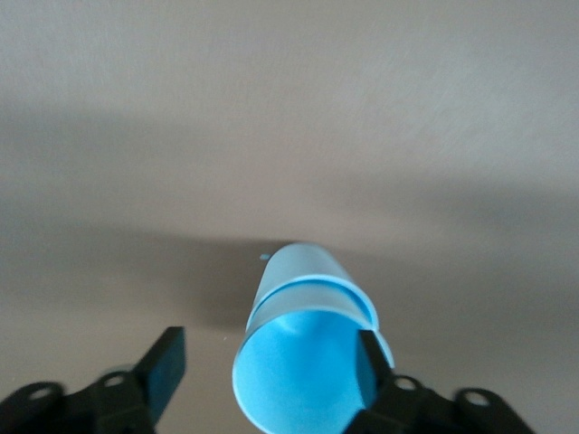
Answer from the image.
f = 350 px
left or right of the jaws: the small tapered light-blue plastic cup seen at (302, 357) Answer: right
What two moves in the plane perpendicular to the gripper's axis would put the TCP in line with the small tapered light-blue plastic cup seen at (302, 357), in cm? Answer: 1.7 to the right, then 2.9 down
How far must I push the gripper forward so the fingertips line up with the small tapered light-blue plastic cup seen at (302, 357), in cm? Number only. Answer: 5.4
